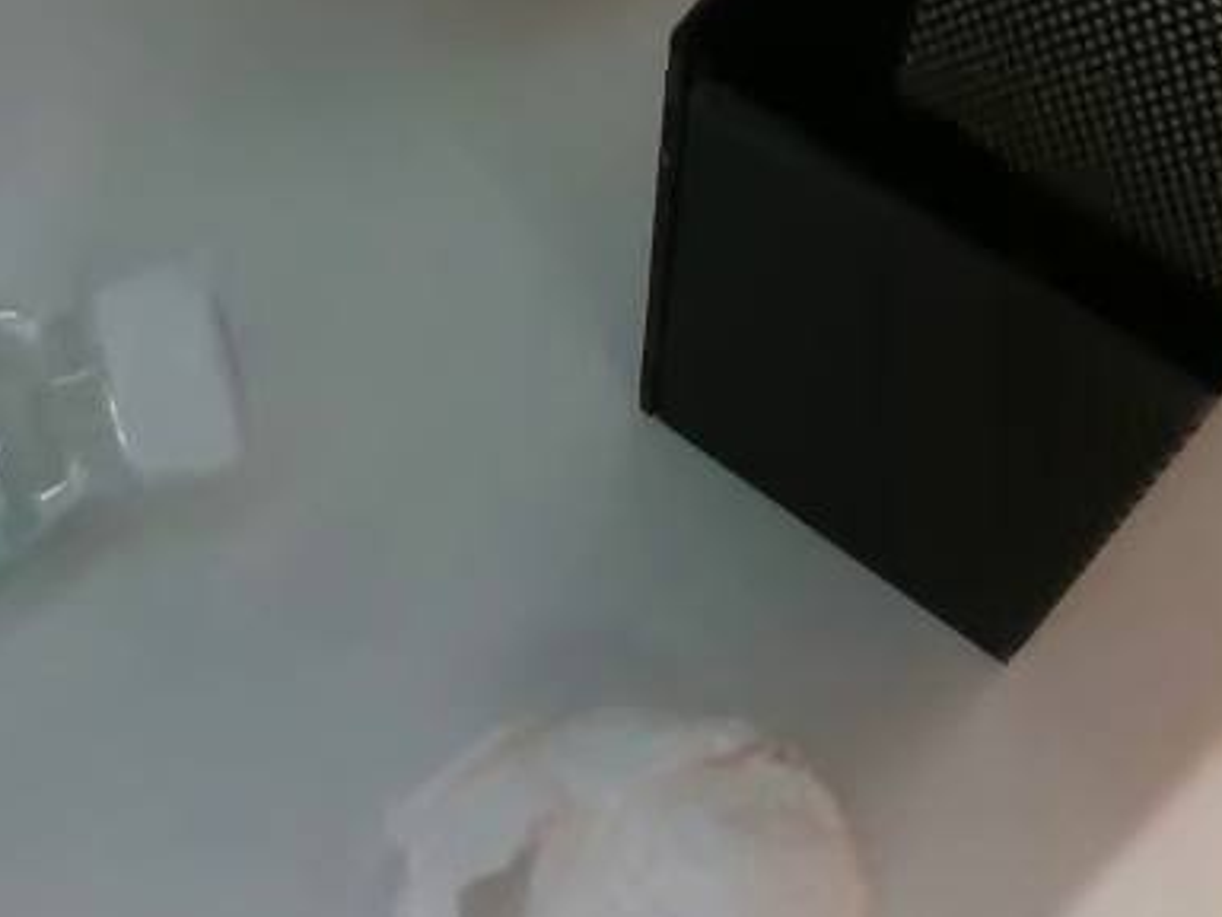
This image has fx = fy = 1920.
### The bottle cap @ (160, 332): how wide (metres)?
0.018

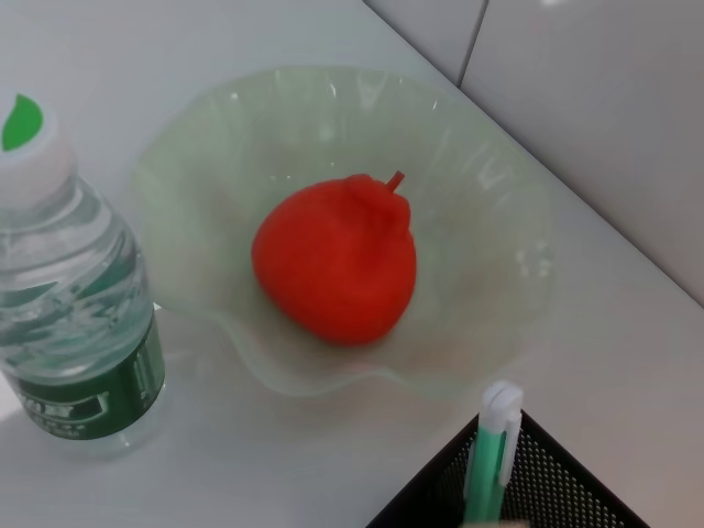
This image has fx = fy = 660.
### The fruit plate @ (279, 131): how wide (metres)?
0.223

